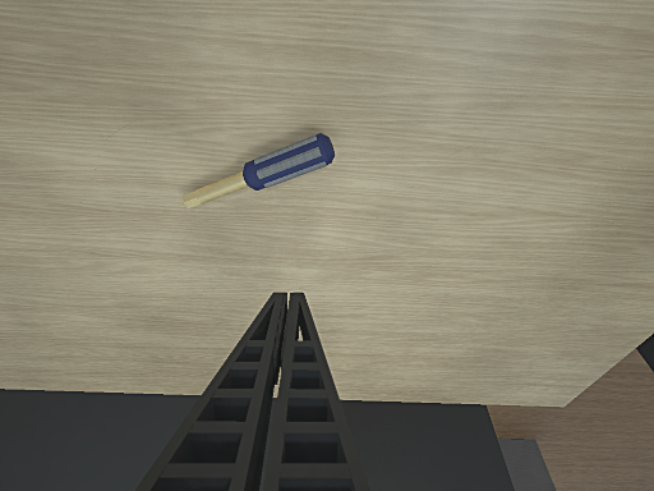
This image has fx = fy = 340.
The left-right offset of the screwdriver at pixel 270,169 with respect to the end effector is 1.5 cm to the left.
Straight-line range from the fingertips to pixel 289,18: 12.5 cm.
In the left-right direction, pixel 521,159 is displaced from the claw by 12.7 cm to the right.
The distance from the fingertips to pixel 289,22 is 12.4 cm.
